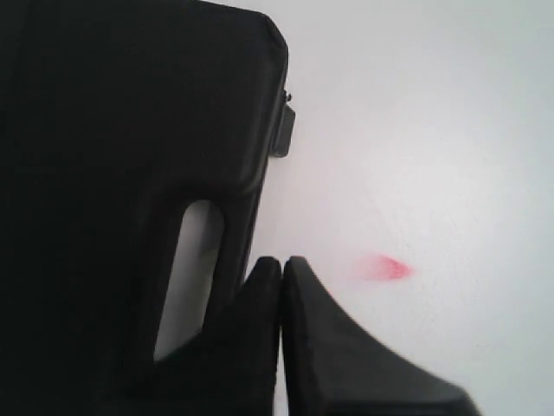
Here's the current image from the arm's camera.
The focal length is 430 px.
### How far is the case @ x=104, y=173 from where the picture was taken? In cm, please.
The case @ x=104, y=173 lies at roughly 19 centimeters from the camera.

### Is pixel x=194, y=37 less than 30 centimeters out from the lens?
Yes.

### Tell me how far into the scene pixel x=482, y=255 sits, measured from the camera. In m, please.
In camera coordinates, pixel x=482, y=255 has a depth of 0.24 meters.

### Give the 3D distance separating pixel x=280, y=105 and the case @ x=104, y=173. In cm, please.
From pixel x=280, y=105 to the case @ x=104, y=173 it is 9 centimeters.

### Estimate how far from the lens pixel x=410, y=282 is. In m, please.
From the viewpoint of this photo, pixel x=410, y=282 is 0.24 meters away.

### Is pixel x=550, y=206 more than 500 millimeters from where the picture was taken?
No.

